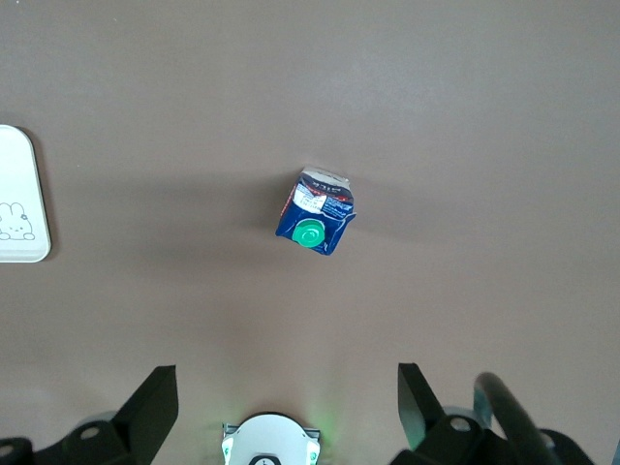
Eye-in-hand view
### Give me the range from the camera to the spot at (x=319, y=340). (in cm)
Approx. 67.1 cm.

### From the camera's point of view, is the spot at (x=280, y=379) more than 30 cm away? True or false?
True.

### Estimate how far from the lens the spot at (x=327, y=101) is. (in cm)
Approx. 56.0 cm.

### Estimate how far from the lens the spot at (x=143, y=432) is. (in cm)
Approx. 12.0 cm.

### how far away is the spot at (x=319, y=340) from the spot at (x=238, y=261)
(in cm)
Approx. 20.3 cm.

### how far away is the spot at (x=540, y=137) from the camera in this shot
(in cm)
Approx. 57.2 cm.

